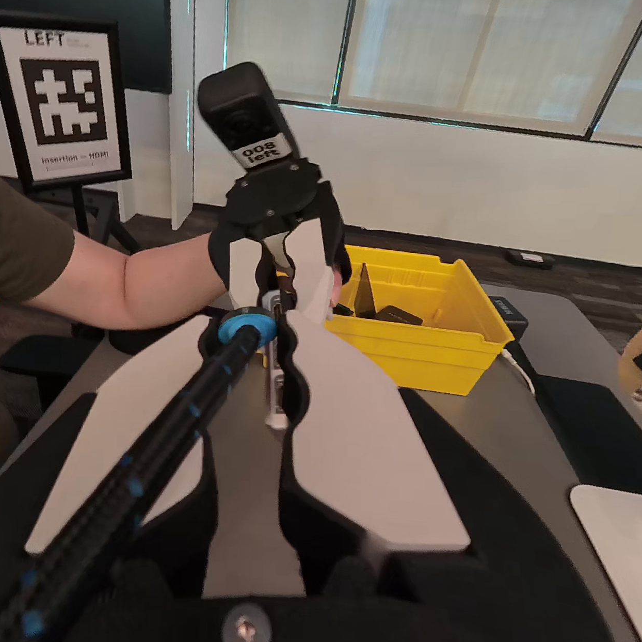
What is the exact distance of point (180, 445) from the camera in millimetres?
75

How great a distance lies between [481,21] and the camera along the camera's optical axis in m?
2.583

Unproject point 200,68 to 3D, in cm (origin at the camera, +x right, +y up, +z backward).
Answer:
(-77.6, 154.3, -256.5)

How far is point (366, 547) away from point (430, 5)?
121.34 inches

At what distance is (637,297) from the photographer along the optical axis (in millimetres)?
2956

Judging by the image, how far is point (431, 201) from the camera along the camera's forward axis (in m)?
3.030

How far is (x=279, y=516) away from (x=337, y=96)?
3.016 m

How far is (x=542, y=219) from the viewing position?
3105 mm

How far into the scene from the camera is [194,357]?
0.102 metres

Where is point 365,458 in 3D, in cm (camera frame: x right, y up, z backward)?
(0.7, -2.6, -7.9)

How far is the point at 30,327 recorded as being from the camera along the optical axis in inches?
62.65

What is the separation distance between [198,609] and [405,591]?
3.0 cm

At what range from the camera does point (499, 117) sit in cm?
282.7

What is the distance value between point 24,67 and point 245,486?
85.3 cm

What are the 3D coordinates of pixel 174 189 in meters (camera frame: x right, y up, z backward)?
(-0.937, 0.805, -2.516)

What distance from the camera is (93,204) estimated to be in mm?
1606
